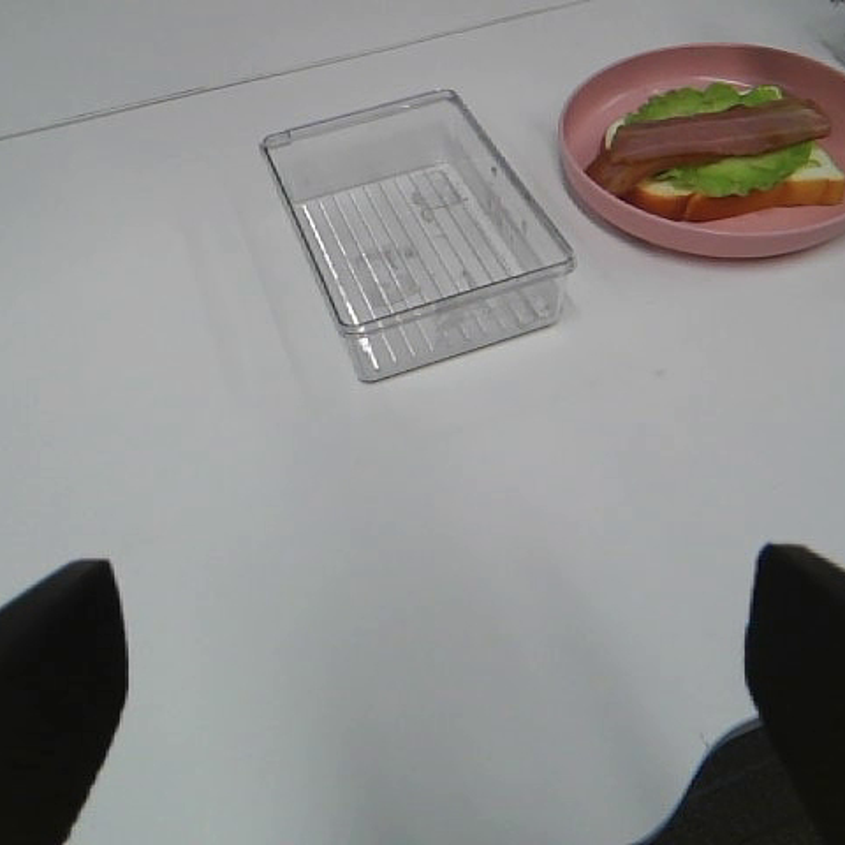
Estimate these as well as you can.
Does the sandwich seen at (719, 150) measure over 0.06 meters across?
Yes.
Does the slice seen at (815, 183) need moving right or left to be centred horizontally in the frame?
left
Identify the direction, left or right, in which the sandwich seen at (719, 150) must move to be horizontally centred in the picture.
left
